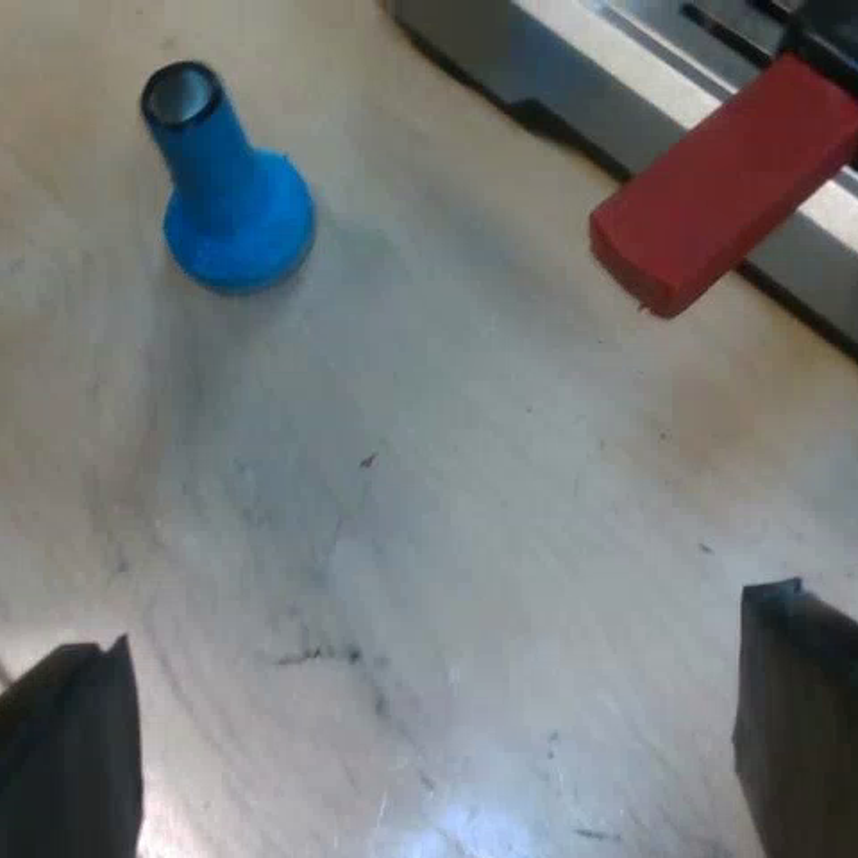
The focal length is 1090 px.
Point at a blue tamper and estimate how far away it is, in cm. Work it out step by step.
Location: (235, 188)
Endpoints: (211, 70), (252, 290)
Size in the image = sqrt((252 - 211)**2 + (290 - 70)**2) = 224 px
Physical size ~ 7.2 cm
Depth = focal length * physical size / size in the image = 1090 * 7.2 / 224 = 35.0 cm
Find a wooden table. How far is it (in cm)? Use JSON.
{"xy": [412, 805], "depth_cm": 30.1}
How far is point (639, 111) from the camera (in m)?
0.320
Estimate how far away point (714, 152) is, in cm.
18.8
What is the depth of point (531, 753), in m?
0.302
